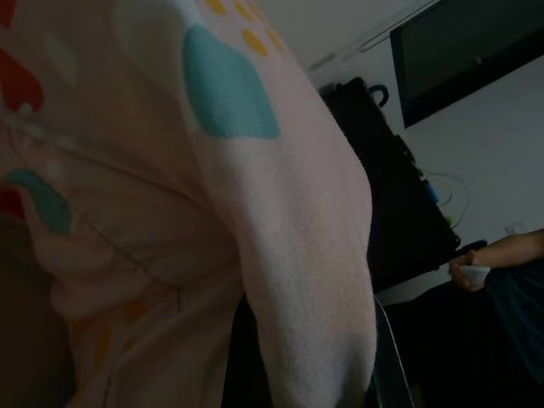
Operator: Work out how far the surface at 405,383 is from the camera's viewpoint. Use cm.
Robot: 6.0cm
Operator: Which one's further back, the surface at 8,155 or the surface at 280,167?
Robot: the surface at 8,155
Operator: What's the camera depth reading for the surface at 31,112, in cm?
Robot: 11.8cm
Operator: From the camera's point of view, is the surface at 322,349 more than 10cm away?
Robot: nope
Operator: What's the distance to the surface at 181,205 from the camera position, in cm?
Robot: 10.1cm
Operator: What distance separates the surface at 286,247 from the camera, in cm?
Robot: 6.0cm
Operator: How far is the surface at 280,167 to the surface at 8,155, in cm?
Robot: 11.4cm
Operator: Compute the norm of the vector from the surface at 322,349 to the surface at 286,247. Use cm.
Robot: 1.8cm
